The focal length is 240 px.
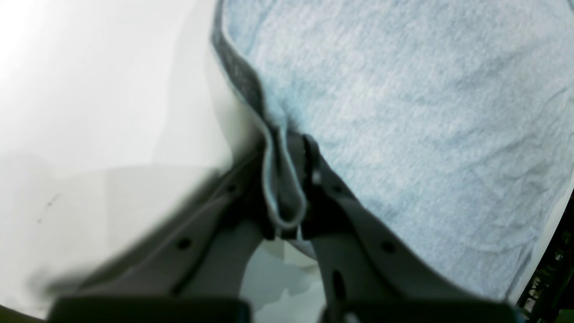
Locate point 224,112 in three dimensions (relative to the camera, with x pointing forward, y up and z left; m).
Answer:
(0.133, 0.028, 0.036)

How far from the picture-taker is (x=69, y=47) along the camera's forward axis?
0.098 metres

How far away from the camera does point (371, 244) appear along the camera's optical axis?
0.065 metres

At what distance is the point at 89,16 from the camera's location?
3.88 inches

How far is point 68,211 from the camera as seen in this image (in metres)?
0.114

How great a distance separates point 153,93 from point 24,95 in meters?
0.047

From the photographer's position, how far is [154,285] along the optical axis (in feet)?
0.166

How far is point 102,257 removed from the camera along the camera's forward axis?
0.126 m

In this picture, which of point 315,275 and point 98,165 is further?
point 315,275

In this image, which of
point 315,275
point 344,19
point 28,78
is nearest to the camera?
point 28,78

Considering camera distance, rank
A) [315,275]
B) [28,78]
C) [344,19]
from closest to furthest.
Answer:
[28,78]
[344,19]
[315,275]

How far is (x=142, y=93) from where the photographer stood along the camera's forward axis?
0.115m

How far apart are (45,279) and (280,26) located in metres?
0.171

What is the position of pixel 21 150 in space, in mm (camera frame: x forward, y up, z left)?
(100, 6, 113)

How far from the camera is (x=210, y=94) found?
0.128m

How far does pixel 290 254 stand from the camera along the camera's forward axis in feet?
0.625

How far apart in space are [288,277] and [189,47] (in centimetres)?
17.5

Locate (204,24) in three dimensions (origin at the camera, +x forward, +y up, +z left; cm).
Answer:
(11.7, 6.8, 4.2)

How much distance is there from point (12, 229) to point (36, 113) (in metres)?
0.054

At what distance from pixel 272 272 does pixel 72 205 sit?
13.3 centimetres

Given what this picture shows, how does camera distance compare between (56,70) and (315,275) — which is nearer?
(56,70)

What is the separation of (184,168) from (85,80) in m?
0.057

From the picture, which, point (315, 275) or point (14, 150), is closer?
point (14, 150)
